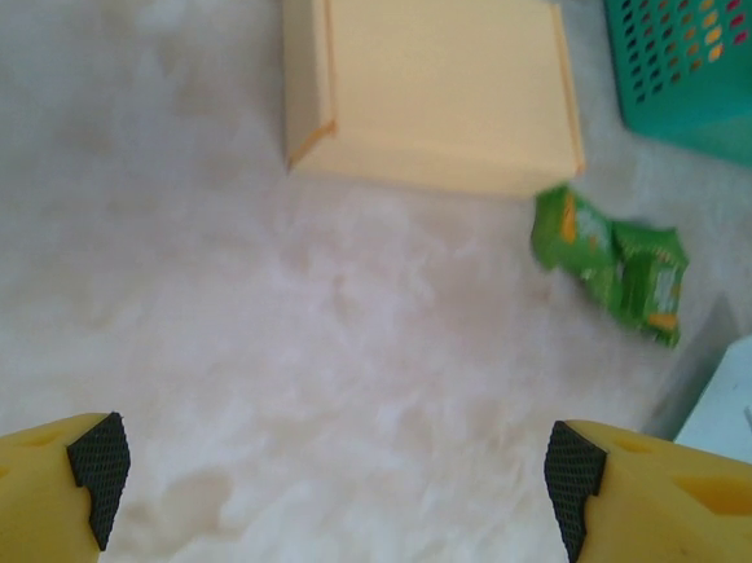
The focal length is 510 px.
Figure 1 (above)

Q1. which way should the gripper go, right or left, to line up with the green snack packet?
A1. Right

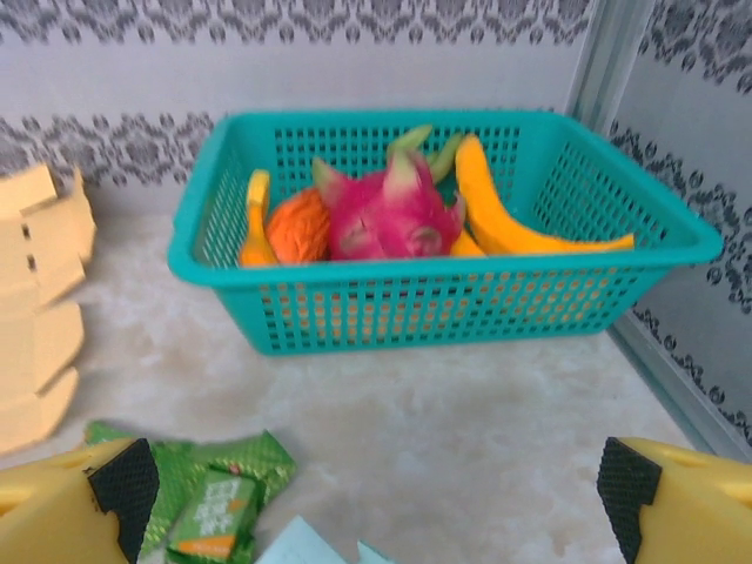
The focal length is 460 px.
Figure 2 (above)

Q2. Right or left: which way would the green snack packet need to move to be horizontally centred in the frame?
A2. Right

